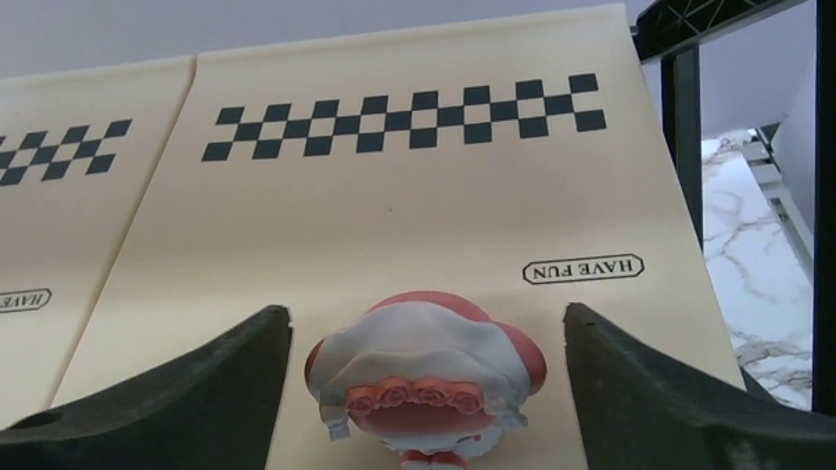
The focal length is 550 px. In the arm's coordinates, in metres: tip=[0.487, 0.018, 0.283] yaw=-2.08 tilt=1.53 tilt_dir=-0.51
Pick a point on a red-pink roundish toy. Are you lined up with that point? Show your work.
Red-pink roundish toy: pixel (433, 376)
Going straight down, the gripper lands at: (425, 318)
Offset right in the image ≈ 0.006 m
Offset up in the image ≈ -0.027 m
Image right, in the arm's axes = (cos(yaw), sin(yaw)) = (cos(-2.08), sin(-2.08)) = (-0.487, -0.873)
Image up, in the arm's axes = (-sin(yaw), cos(yaw)) = (0.873, -0.487)
Move = offset right · image right + offset up · image up = 0.006 · (-0.487, -0.873) + (-0.027) · (0.873, -0.487) = (-0.026, 0.008) m
Target = tip + move = (0.487, 0.018) + (-0.026, 0.008) = (0.461, 0.026) m
Length of the move = √((-0.026)² + 0.008²) = 0.027 m
Lined up (within 0.02 m)? 0.027 ≥ 0.02, so no
